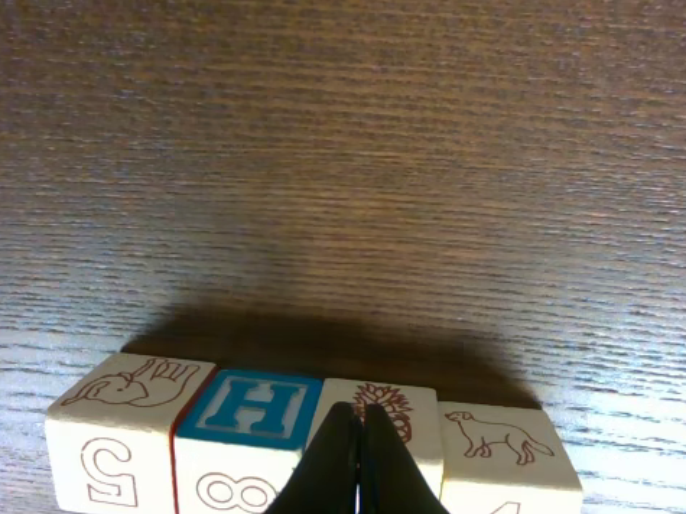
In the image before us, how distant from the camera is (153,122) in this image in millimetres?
117

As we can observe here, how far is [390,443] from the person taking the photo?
74mm

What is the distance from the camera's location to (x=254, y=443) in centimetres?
10.5

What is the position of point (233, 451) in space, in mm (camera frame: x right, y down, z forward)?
(-24, 43, 104)

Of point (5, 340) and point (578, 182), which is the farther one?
point (5, 340)

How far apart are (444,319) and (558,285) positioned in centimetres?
3.0

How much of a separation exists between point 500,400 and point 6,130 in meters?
0.148

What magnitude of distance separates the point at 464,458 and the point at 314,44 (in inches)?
3.97

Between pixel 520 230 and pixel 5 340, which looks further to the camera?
pixel 5 340

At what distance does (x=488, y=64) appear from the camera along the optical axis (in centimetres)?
10.3

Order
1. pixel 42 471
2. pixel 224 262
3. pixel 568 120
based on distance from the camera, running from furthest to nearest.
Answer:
pixel 42 471 > pixel 224 262 > pixel 568 120

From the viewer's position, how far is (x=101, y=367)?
0.416 feet

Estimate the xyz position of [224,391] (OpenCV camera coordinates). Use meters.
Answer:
(-0.030, 0.035, 0.121)

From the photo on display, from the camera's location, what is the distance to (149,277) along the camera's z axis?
0.423 feet

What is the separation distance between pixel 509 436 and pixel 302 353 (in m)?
0.057

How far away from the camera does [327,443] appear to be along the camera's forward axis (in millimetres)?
74

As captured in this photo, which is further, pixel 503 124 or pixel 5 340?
pixel 5 340

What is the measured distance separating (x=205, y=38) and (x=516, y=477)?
122 millimetres

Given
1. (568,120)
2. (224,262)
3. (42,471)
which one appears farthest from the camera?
(42,471)

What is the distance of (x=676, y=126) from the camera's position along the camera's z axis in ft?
0.335

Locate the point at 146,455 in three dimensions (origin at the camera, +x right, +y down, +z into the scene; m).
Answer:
(-0.045, 0.045, 0.108)

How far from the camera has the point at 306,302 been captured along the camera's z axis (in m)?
0.125

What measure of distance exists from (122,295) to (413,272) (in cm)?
8.1
